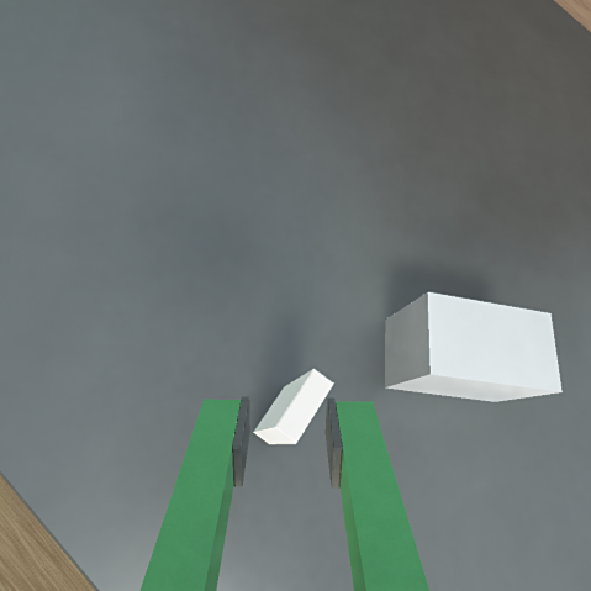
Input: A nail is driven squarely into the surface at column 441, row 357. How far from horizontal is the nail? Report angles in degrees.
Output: roughly 90°
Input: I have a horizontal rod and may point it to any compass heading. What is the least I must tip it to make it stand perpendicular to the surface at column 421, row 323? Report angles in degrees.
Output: roughly 0°
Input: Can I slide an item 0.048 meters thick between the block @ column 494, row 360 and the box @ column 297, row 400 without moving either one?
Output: yes
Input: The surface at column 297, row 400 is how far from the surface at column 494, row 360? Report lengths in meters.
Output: roughly 0.139 meters
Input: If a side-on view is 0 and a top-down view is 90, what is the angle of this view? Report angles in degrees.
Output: roughly 66°
